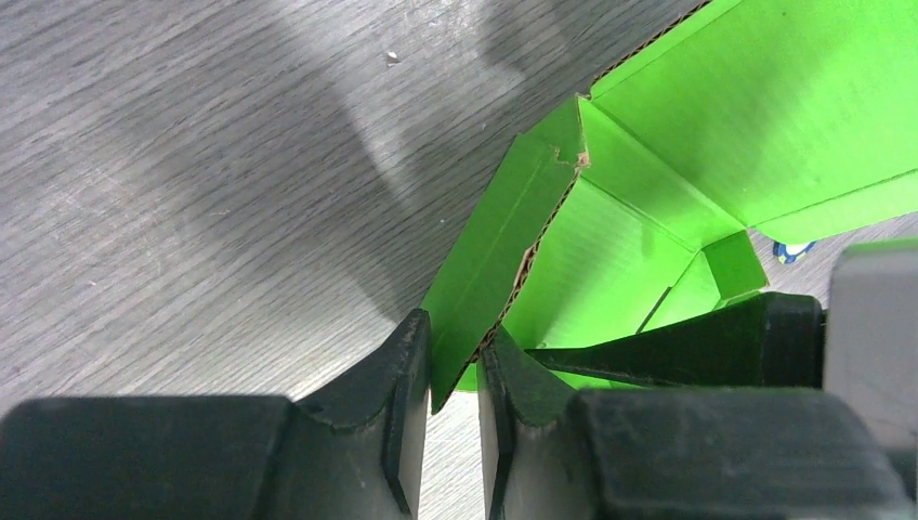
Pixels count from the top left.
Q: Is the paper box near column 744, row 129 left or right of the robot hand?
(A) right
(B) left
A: A
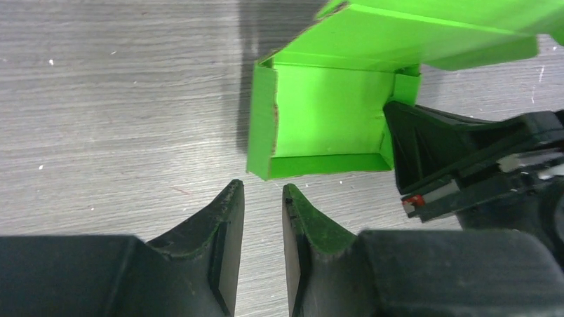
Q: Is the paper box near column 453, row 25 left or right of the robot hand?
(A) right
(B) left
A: A
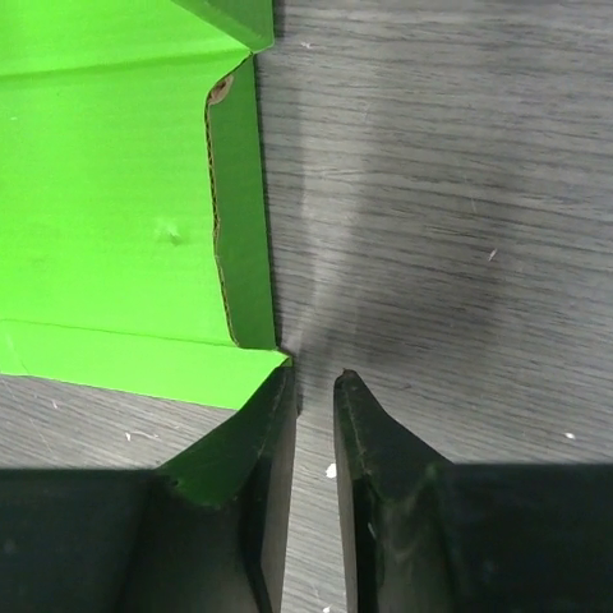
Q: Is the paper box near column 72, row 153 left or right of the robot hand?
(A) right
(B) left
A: B
